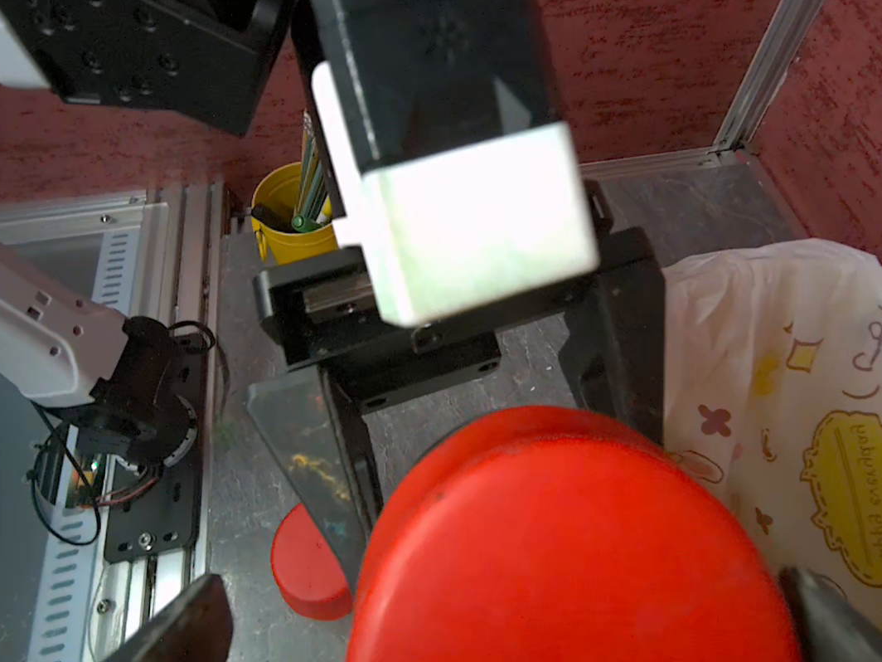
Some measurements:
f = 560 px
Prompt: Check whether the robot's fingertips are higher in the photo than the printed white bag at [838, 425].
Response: no

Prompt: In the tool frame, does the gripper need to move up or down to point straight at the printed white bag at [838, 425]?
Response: down

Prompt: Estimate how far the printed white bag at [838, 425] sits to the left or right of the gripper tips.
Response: right: 20.5 cm

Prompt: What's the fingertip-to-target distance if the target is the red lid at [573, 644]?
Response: 2.4 cm

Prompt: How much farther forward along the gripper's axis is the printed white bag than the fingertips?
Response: 20.6 cm

